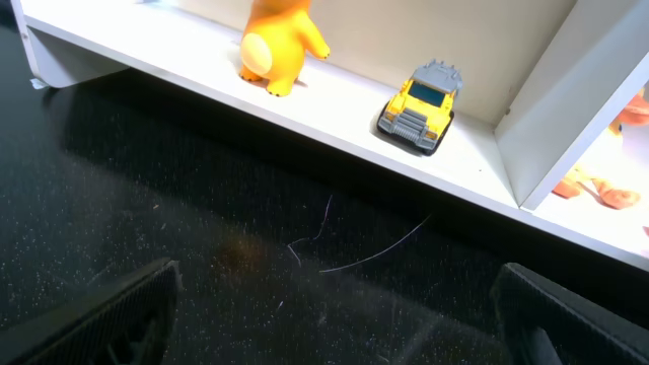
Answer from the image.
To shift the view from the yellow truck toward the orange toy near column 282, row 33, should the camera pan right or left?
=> Left.
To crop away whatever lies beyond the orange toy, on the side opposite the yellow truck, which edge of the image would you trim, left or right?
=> Left.
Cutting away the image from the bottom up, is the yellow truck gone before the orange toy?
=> Yes.
